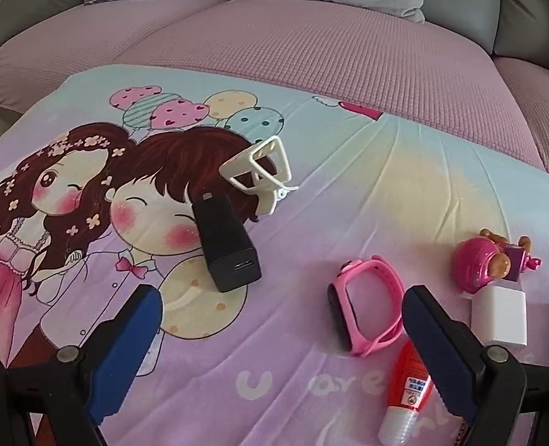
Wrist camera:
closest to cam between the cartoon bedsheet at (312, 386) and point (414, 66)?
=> The cartoon bedsheet at (312, 386)
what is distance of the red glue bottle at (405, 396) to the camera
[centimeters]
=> 15.1 centimeters
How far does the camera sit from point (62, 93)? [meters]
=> 0.364 meters
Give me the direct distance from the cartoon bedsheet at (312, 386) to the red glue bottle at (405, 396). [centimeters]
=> 5.6 centimeters
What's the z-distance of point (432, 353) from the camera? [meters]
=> 0.086 meters
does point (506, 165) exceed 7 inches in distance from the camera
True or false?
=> True
